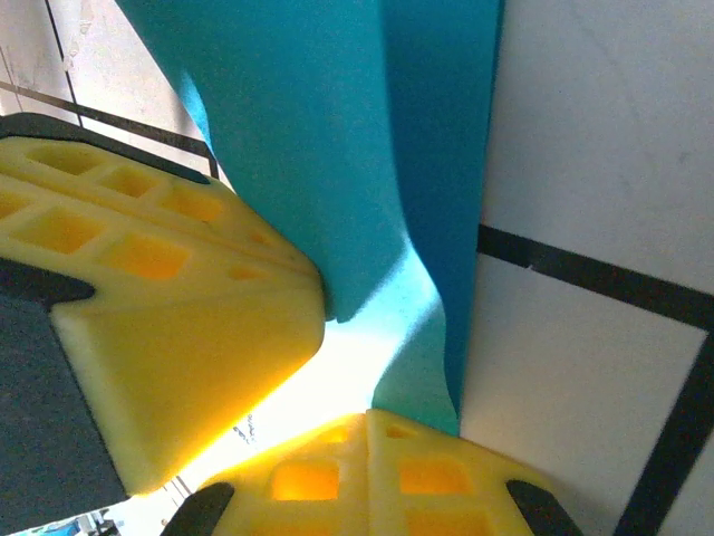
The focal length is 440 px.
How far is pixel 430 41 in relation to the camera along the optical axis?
5.3cm

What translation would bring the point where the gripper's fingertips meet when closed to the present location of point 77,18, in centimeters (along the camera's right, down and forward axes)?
(-8.8, -11.3, 4.2)

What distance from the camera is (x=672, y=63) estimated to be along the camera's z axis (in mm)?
40

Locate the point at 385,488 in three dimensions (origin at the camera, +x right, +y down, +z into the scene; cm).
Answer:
(0.4, 3.0, 6.2)

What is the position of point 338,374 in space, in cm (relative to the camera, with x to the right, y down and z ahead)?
(-0.4, 2.2, 9.7)

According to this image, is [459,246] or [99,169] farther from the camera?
[99,169]

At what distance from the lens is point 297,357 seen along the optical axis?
7.6 centimetres

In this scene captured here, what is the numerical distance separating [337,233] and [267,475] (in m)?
0.04

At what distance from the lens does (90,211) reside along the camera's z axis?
0.07m

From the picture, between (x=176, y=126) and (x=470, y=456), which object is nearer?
(x=470, y=456)

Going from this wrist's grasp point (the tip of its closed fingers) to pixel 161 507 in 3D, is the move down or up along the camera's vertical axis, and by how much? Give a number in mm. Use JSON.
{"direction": "down", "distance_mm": 148}

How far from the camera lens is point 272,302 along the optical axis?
6.8 centimetres

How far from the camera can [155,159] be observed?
0.09 meters

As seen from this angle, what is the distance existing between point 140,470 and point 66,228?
38mm

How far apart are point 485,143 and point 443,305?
0.03 metres

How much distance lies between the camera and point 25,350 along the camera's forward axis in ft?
0.17

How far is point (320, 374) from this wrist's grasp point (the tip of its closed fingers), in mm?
18

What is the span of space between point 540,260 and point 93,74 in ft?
0.50

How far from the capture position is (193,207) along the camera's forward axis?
3.41 inches

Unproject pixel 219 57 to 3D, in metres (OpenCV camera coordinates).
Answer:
(-0.024, -0.037, 0.076)

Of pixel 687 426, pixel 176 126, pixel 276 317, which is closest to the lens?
pixel 687 426

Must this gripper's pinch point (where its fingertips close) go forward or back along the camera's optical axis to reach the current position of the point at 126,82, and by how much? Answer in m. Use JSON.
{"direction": "forward", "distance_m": 0.032}

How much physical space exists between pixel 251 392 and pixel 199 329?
1.6 centimetres

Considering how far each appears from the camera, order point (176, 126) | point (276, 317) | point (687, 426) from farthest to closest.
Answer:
point (176, 126), point (276, 317), point (687, 426)

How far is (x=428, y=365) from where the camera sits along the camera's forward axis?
7.4 cm

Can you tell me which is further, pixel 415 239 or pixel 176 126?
pixel 176 126
